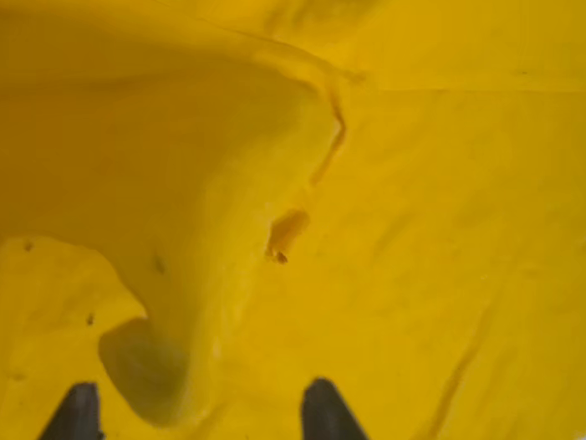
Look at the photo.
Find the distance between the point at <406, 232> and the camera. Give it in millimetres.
Approximately 296 mm.
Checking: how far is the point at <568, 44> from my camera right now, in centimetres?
Somewhere near 37 cm.
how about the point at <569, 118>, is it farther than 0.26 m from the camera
Yep
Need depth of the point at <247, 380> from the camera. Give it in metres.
Estimated at 0.24 m.
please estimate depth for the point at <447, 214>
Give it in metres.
The point at <447, 214> sits about 0.31 m away.
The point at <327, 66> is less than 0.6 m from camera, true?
Yep
